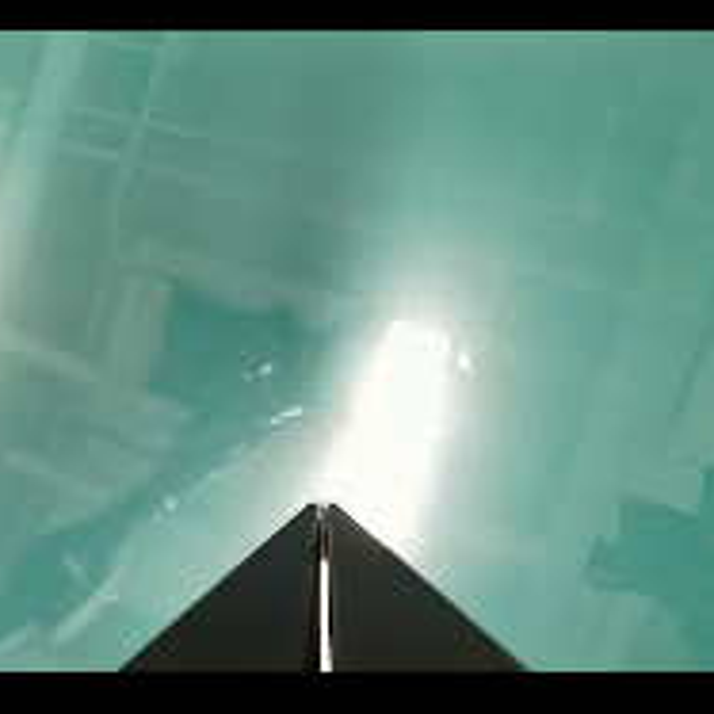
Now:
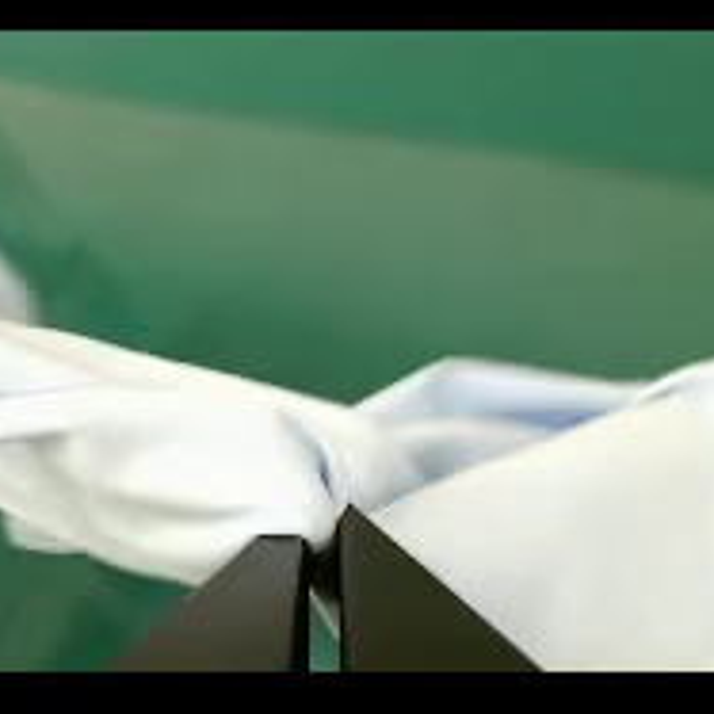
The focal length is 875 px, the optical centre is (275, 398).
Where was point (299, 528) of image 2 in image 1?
moved
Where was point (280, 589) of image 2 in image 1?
on the gripper
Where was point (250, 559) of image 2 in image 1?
on the gripper
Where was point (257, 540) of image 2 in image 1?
moved
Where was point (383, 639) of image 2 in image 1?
on the gripper
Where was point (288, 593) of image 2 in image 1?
on the gripper
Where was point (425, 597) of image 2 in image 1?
on the gripper
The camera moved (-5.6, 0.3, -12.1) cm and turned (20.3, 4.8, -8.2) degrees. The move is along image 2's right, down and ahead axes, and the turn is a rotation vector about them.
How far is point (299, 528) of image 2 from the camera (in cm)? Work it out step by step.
Same point in image 1: it moved, so can't triangulate
Estimated depth ~ 14.9 cm
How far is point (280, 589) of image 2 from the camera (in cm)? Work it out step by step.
Same point in image 1: it moves with the camera, so can't triangulate
Estimated depth ~ 12.8 cm
